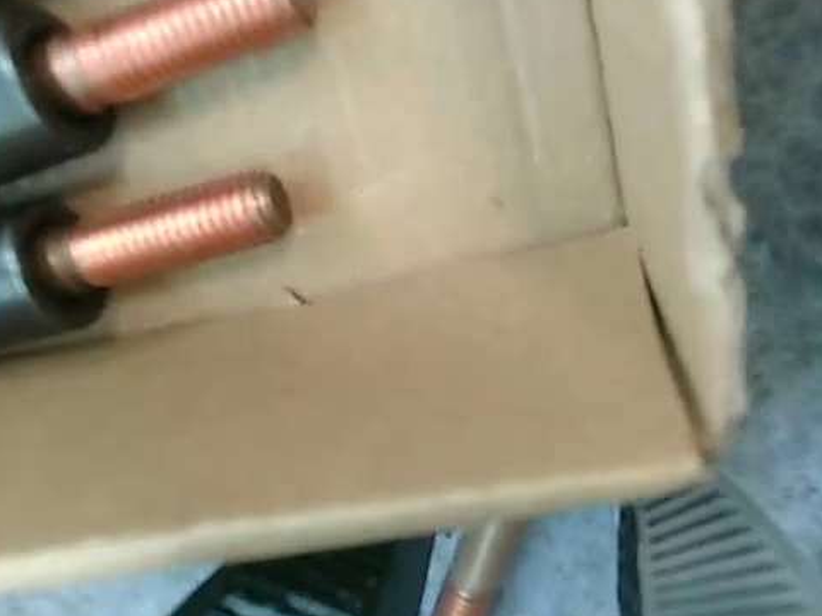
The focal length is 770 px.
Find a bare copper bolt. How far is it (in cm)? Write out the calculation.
Location: (456, 615)
Endpoints: (441, 590), (492, 611)
Size in pixels = √((492 − 441)² + (611 − 590)²) = 55 px
Real size ≈ 1.0 cm
Distance = focal length × real size ÷ size in pixels = 770 × 1.0 ÷ 55 = 14.0 cm
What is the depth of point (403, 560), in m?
0.10
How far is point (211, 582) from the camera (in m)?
0.09
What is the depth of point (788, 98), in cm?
11.0
